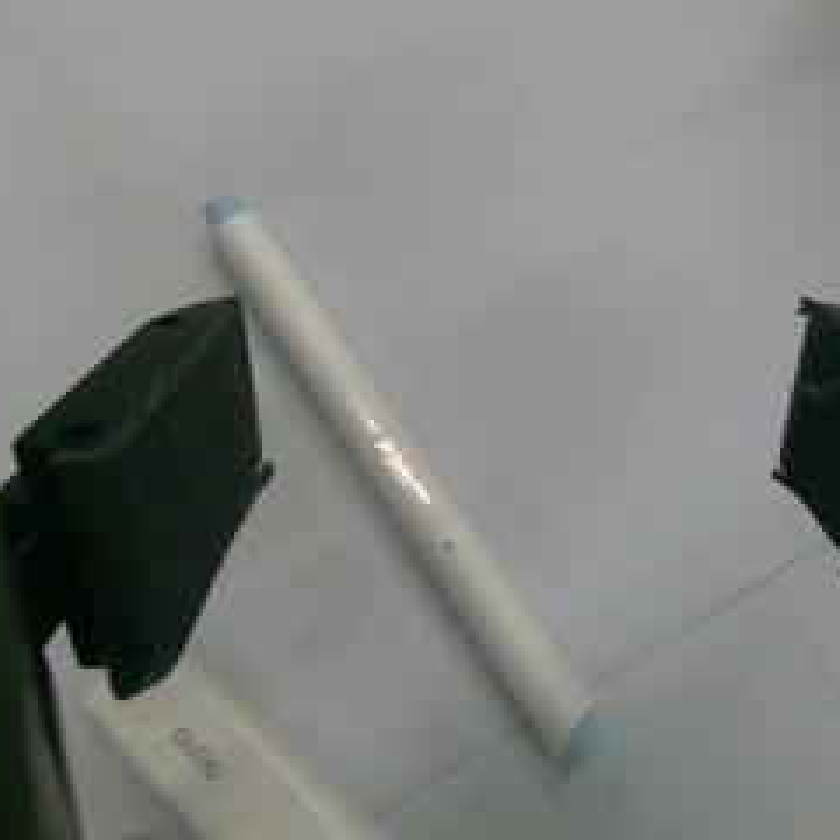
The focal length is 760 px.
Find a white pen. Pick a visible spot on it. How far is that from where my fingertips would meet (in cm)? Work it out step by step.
Where the fingertips would meet: pixel (506, 387), depth: about 10.8 cm
White pen: pixel (407, 474), depth: about 15.8 cm
Ahead = object depth - fingertip depth = 15.8 - 10.8 = 5.0 cm
Right of the fingertips: about -1.8 cm
Down from the fingertips: about 1.6 cm
Total distance = sqrt(ahead^2 + right^2 + down^2) = sqrt(5.0^2 + (-1.8)^2 + 1.6^2) = 5.5 cm
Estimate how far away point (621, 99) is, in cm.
20.7
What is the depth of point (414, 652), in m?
0.157
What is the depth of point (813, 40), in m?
0.219
